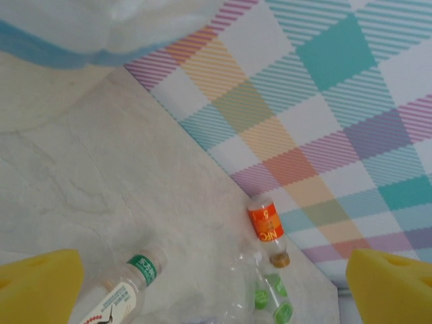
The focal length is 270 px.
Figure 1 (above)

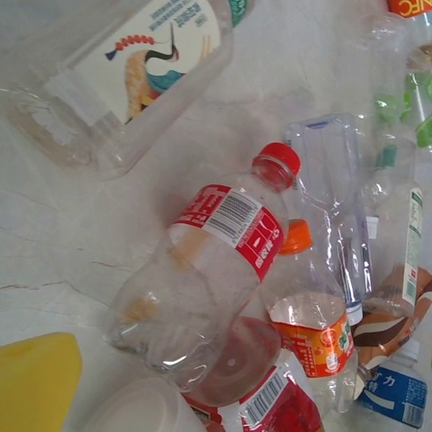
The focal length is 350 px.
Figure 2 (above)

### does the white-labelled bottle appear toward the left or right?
left

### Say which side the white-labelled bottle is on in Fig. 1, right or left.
left

